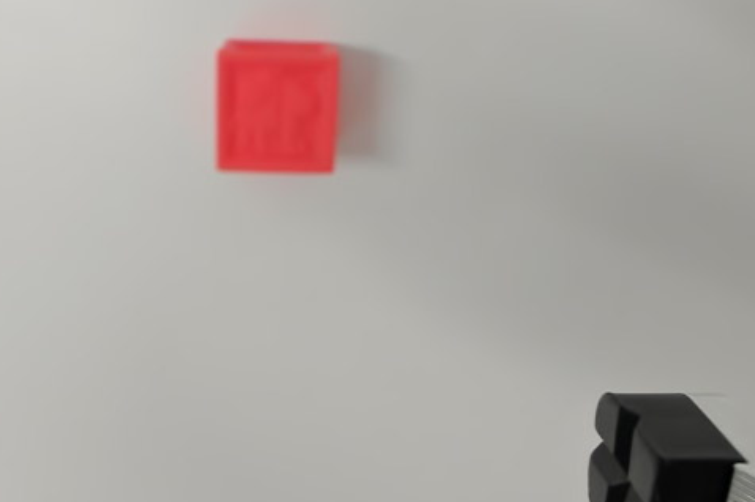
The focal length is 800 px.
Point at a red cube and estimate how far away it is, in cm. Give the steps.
Pixel: (277, 87)
Edges: (218, 106), (337, 106)
Size in the image = 337 − 218 = 119 px
Actual size ≈ 5.3 cm
Depth = focal length × actual size ÷ size in the image = 800 × 5.3 ÷ 119 = 35.6 cm
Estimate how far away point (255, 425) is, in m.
0.454
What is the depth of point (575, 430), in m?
0.456
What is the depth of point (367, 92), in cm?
40.4
